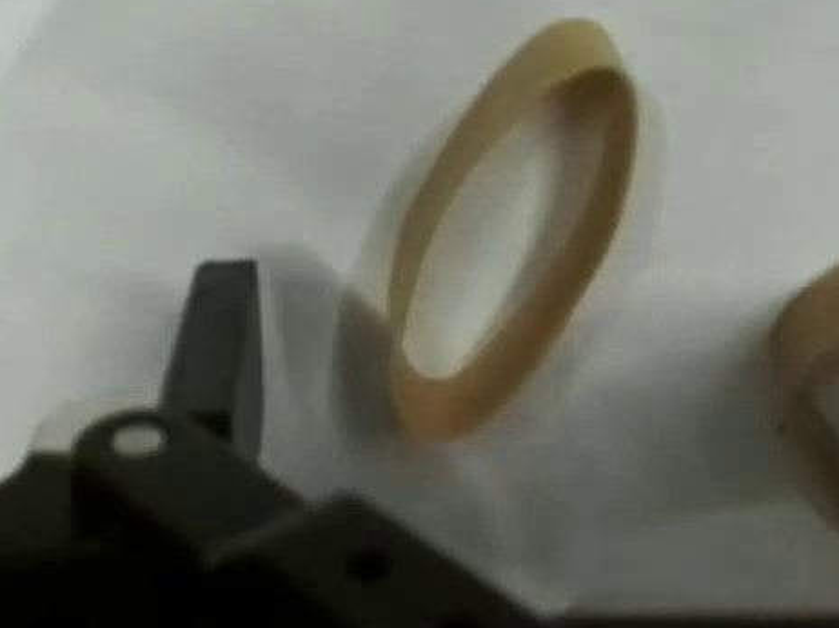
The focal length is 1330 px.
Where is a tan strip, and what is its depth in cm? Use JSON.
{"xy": [563, 64], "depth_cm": 16.2}
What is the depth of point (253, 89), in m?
0.165
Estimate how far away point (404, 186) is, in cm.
17.1
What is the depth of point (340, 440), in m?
0.188
